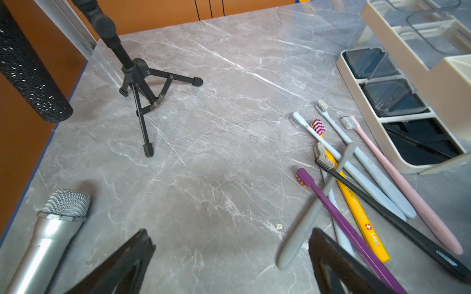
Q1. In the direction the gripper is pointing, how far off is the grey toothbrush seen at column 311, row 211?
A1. Around 3.5 inches forward.

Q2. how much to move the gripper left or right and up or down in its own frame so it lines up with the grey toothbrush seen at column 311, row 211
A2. Go 4.0 inches right and 3.1 inches down.

